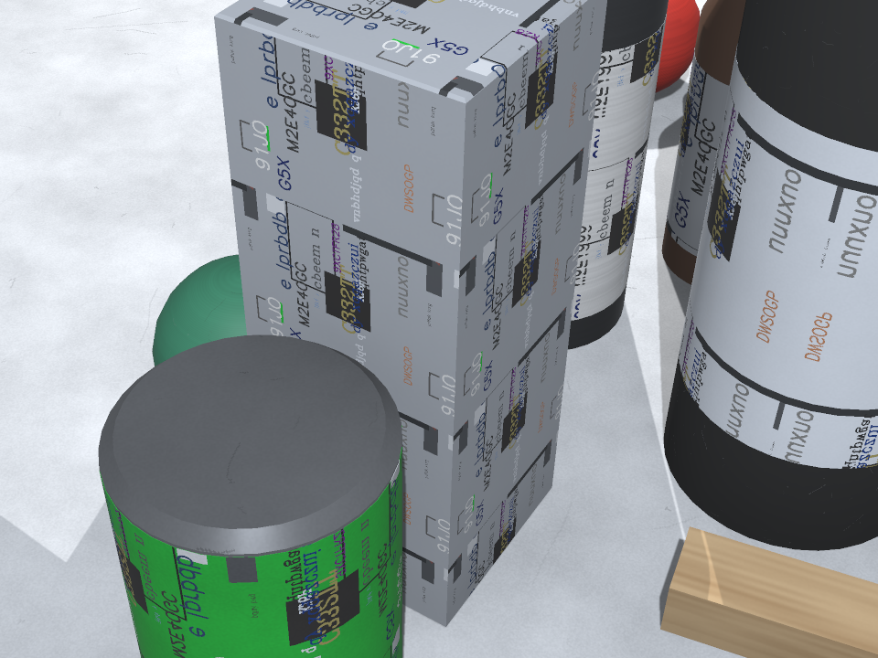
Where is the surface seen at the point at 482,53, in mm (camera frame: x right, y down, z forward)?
(10, -63, 297)

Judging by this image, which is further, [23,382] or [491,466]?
[23,382]

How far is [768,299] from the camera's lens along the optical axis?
1.241 ft

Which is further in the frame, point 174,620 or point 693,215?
point 693,215

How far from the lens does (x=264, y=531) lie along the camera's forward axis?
29.5 centimetres

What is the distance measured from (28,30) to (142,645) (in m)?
0.437

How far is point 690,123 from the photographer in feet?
1.644

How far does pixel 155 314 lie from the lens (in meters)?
0.517

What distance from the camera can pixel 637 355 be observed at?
504mm

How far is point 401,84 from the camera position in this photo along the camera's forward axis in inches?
11.41

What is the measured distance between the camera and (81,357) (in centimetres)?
49.7

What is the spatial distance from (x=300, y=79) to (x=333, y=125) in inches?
0.52

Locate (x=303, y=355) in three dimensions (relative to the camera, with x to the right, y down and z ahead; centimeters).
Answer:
(-3.5, 0.7, 33.8)

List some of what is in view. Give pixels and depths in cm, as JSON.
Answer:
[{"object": "box", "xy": [422, 233], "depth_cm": 31.3}]

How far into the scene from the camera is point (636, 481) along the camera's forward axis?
455 mm

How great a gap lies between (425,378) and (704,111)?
0.665ft

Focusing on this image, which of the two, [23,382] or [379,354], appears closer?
[379,354]

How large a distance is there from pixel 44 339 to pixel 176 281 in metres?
0.058
